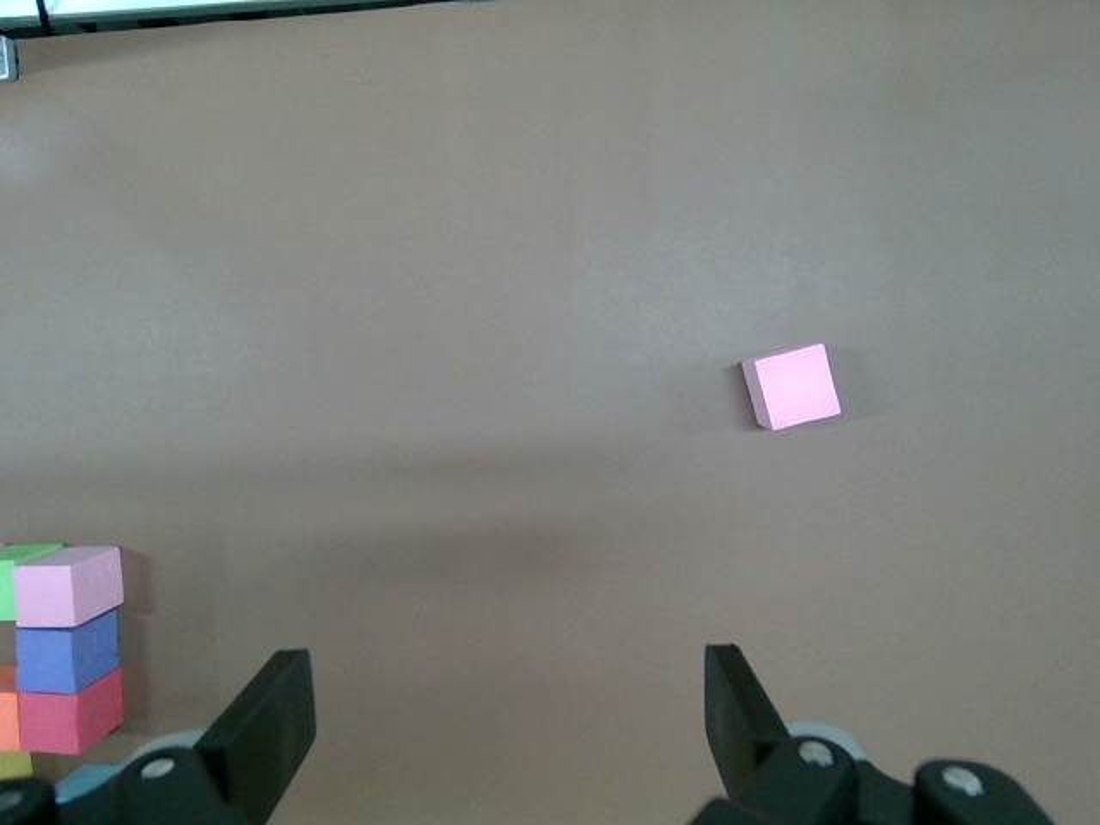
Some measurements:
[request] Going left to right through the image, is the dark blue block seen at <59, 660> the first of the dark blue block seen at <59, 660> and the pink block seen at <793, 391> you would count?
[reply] Yes.
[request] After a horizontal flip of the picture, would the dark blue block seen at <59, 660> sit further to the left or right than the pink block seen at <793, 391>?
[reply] Right.
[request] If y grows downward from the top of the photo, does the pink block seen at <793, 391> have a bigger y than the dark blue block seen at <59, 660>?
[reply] No.
